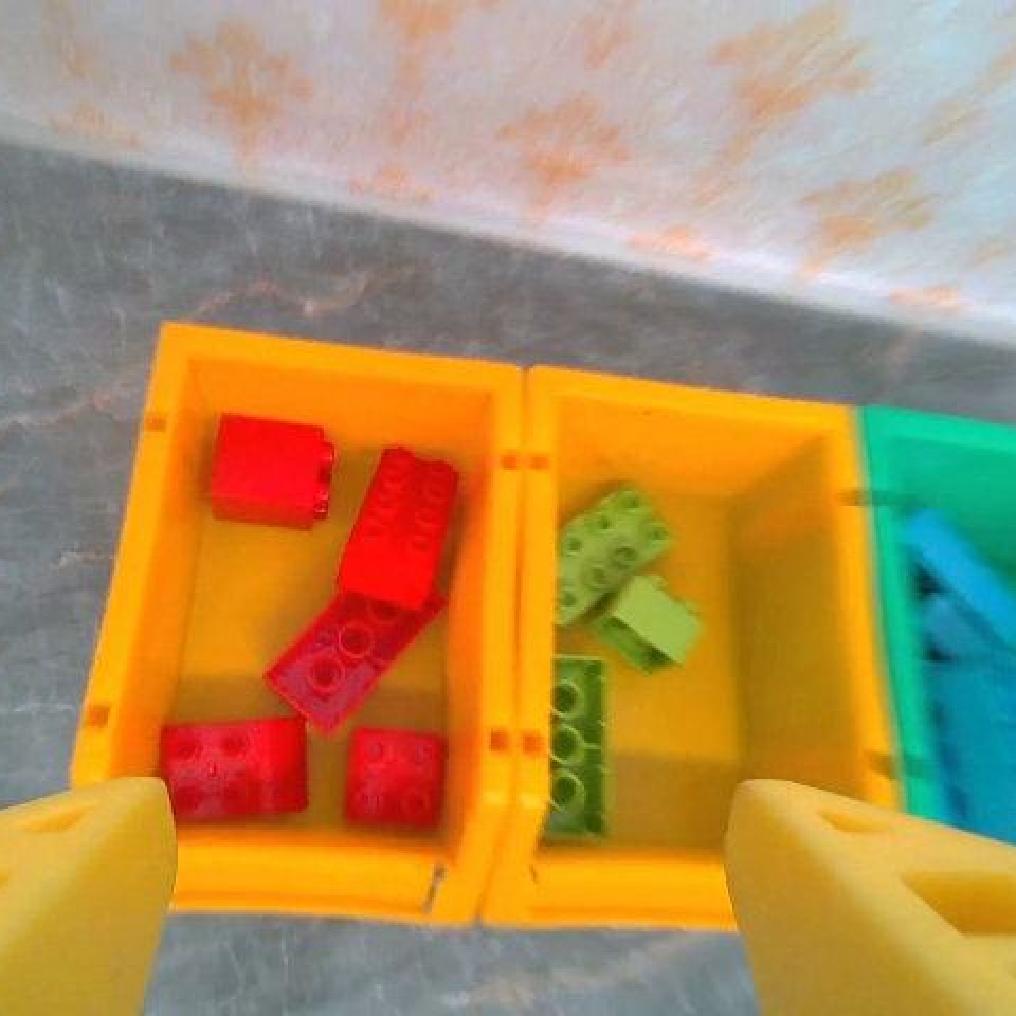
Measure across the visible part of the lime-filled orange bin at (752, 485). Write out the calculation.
Physical size: about 18.0 cm
Edge pixels: (683, 924), (726, 395)
Apparent size = sqrt((726 - 683)^2 + (924 - 395)^2) = 531 px
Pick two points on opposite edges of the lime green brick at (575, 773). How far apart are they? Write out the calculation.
Physical size: about 6.4 cm
Edge pixels: (575, 657), (575, 839)
Apparent size = 839 - 657 = 182 px
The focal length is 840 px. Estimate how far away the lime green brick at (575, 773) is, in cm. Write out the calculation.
Depth = focal length * physical size / apparent size = 840 * 6.4 / 182 = 29.5 cm
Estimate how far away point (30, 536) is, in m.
0.317
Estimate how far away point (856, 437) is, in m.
0.292
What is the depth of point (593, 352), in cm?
37.8
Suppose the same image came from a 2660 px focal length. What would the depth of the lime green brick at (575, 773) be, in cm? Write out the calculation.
Depth = focal length * physical size / apparent size = 2660 * 6.4 / 182 = 93.5 cm
